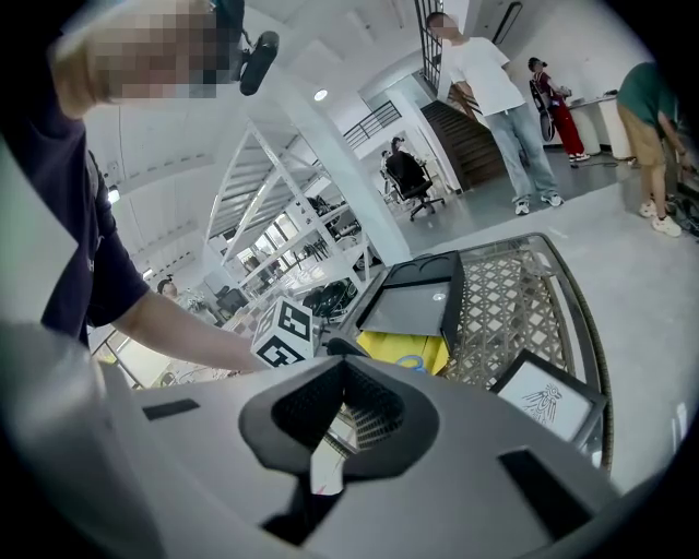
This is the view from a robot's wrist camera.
- the point at [413, 224] distance from lens: 2.40 metres
- distant one of the point at [252, 216], the point at [333, 292]: The point at [333, 292]
- farther item, the point at [438, 261] vs the point at [395, 149]: The point at [395, 149]
- the point at [462, 168]/the point at [448, 368] closer to camera: The point at [448, 368]
- line length the point at [462, 168] to the point at [413, 224]: 1.64 metres
- Distance (the point at [438, 261], the point at [252, 216]): 1.55 metres
